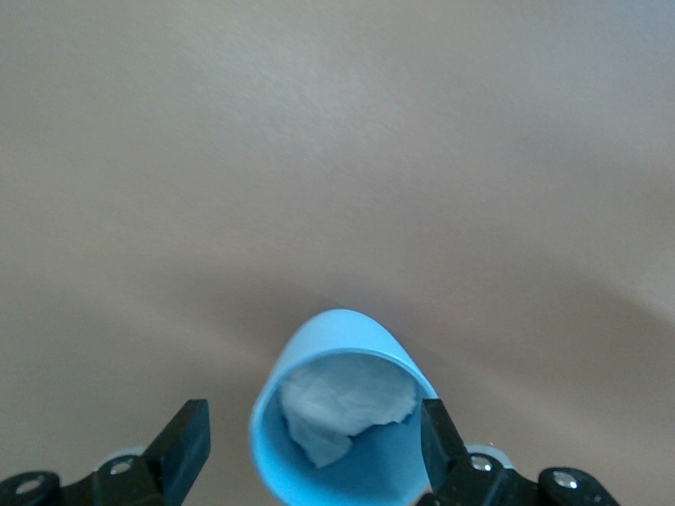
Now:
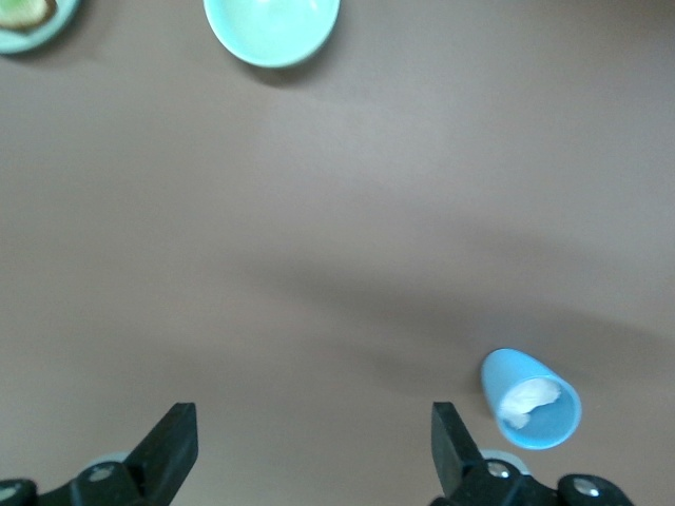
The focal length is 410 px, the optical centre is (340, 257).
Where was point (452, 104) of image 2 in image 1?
out of view
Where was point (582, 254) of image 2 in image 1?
[509, 159]
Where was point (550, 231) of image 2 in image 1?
[459, 102]
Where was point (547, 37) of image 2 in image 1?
out of view
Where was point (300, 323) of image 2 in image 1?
out of view
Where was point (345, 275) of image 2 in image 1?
[57, 107]
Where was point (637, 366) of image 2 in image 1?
[563, 382]
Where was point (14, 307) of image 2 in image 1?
out of view
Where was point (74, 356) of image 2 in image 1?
out of view
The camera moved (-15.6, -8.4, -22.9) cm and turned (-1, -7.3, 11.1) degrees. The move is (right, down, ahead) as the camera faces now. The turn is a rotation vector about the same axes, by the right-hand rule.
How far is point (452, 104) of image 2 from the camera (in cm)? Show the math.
Same point in image 1: out of view, so can't triangulate
Depth ≈ 44.9 cm
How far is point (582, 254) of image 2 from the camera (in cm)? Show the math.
Same point in image 1: (509, 159)
Lens distortion: small
Corrected for the turn = (509, 159) rotated by (1, 7.3, -11.1) degrees = (550, 107)
Parallax in y = 107 - 254 = -147 px
Pixels from centre = 107 - 257 = -150 px
Depth = (focal length * move down - pixels from centre * move ahead) / parallax = (410 * (-8.4) - (-150) * (-22.9)) / (-147) = (-3444 - 3435) / (-147) = -6879 / (-147) = 46.8 cm
